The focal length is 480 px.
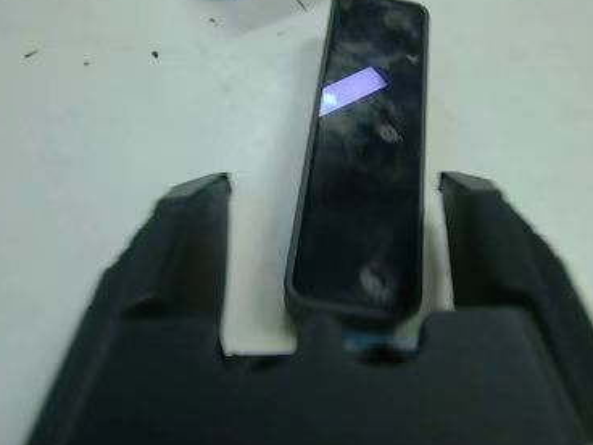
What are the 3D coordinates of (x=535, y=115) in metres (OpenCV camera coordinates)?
(0.070, -0.031, 0.134)

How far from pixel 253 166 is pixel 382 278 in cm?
4.6

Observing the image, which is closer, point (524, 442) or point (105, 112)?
point (524, 442)

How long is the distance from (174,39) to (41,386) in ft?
0.301

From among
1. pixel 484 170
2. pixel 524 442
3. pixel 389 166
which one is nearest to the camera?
pixel 524 442

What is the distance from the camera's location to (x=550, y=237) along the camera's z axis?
11.8cm

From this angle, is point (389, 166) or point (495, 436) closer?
point (495, 436)

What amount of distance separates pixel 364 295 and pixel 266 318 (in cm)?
2.4

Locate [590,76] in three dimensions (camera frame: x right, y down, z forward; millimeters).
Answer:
(92, -46, 143)

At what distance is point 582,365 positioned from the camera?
6.2cm

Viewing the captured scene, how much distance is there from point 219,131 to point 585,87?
112mm

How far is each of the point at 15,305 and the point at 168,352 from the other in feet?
0.192

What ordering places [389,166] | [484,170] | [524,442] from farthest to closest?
[484,170] > [389,166] > [524,442]

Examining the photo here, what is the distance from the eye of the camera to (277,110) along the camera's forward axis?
127 mm

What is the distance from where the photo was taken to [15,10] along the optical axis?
134 mm

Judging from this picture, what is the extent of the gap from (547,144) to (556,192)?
0.016m

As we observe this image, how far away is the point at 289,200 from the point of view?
11.6 centimetres

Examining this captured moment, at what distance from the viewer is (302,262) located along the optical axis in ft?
0.306

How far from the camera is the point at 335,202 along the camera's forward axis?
3.90 inches

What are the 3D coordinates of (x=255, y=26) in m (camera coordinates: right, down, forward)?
(-0.012, -0.057, 0.139)

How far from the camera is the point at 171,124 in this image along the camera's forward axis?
0.403ft

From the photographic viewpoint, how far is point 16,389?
9.6 centimetres

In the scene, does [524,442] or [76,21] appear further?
[76,21]
